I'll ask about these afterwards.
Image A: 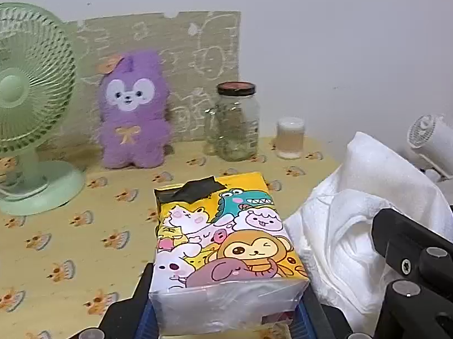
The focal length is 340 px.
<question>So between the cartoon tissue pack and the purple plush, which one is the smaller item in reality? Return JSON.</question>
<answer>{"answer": "cartoon tissue pack"}</answer>
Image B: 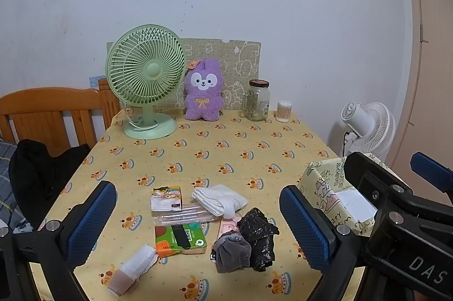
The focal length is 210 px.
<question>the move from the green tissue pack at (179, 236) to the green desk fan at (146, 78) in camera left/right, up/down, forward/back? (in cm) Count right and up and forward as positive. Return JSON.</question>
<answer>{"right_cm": -9.7, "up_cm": 27.6, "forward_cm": 21.3}</answer>
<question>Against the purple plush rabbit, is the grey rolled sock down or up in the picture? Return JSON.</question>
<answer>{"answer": "down"}</answer>
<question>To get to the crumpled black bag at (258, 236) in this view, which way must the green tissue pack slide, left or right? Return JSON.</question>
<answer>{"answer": "right"}</answer>
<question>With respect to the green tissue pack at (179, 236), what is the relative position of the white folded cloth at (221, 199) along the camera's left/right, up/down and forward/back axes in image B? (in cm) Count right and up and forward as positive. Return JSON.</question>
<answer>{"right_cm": 6.3, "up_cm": 4.7, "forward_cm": 3.7}</answer>
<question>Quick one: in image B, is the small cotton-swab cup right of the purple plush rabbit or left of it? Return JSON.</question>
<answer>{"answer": "right"}</answer>
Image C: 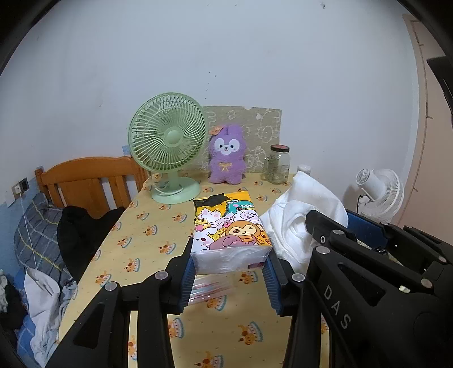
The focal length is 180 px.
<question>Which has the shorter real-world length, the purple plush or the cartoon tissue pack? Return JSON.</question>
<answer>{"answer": "cartoon tissue pack"}</answer>
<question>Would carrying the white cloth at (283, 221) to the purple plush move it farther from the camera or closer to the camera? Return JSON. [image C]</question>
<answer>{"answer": "farther"}</answer>
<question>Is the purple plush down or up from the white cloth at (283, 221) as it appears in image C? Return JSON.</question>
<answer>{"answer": "up"}</answer>
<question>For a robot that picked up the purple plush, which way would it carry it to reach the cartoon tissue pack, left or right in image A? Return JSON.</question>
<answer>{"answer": "right"}</answer>
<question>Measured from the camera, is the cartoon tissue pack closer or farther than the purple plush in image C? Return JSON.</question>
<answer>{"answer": "closer"}</answer>
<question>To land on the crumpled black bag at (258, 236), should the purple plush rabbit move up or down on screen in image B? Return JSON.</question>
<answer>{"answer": "down"}</answer>
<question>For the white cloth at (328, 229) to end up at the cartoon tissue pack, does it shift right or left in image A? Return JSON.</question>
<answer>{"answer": "left"}</answer>
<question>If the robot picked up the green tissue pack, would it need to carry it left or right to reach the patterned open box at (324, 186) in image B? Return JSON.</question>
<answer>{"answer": "right"}</answer>
